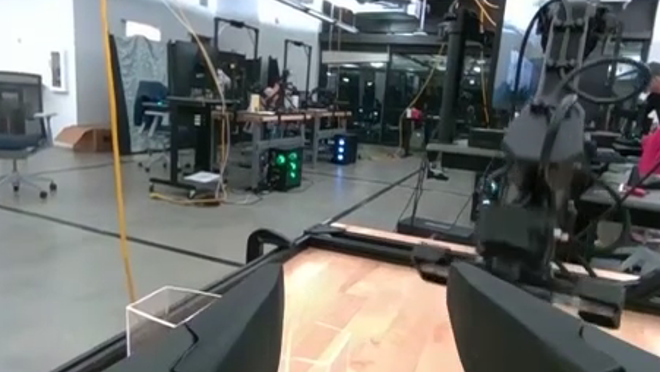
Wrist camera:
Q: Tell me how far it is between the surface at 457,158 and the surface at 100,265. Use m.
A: 2.30 m
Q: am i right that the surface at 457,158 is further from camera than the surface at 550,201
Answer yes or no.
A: Yes
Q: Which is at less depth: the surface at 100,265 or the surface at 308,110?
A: The surface at 100,265
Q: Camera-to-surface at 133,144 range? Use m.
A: 5.82 m
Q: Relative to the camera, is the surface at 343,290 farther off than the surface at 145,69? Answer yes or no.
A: No
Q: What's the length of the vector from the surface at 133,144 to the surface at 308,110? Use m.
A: 2.20 m
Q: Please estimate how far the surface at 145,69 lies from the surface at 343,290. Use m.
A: 5.75 m
